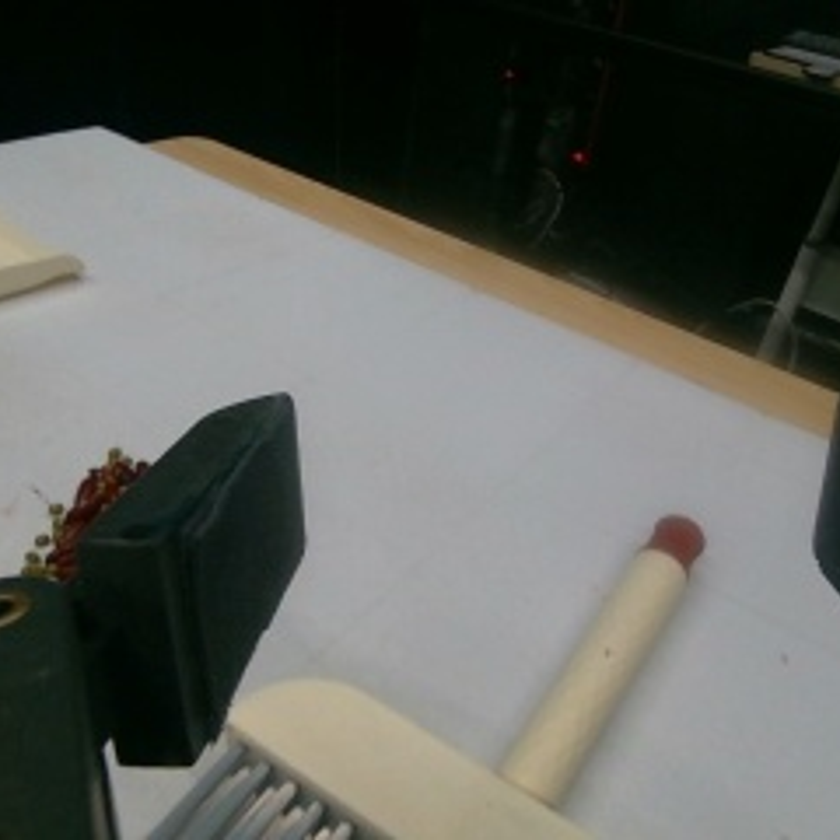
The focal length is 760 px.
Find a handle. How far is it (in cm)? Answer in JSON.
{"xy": [565, 726], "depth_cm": 24.8}
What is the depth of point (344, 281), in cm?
48.8
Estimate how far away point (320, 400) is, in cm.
37.9
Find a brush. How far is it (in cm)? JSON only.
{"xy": [334, 771], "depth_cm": 21.1}
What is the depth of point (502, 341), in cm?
45.7
